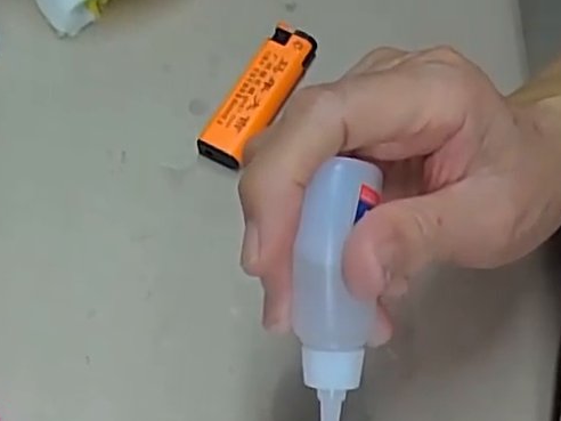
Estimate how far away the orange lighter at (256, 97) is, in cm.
36.0
